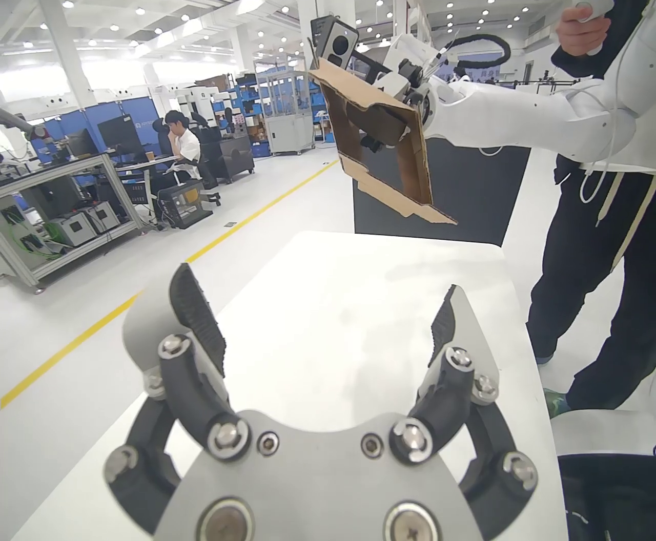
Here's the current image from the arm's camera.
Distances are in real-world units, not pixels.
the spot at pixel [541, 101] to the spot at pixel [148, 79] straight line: 8.03 m
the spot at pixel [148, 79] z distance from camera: 5.43 m
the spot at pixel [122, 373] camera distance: 1.25 m
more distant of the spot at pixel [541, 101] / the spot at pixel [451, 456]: the spot at pixel [541, 101]
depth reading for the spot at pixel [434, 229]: 1.21 m
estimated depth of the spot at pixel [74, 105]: 5.13 m
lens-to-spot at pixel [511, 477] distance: 0.06 m
